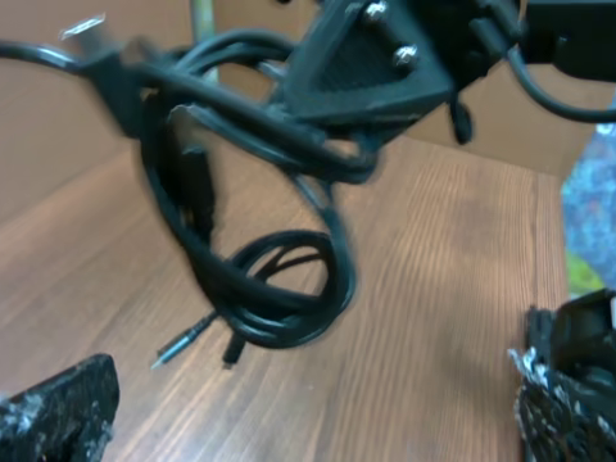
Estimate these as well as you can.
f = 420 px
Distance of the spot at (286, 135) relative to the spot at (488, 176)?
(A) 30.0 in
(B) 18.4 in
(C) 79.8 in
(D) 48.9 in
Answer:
(A)
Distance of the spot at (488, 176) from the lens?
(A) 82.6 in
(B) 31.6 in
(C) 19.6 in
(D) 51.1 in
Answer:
(B)
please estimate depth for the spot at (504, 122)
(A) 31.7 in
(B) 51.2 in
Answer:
(A)
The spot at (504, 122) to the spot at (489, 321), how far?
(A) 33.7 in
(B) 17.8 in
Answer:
(B)
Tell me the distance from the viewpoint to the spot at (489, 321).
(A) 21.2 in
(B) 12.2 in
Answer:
(A)
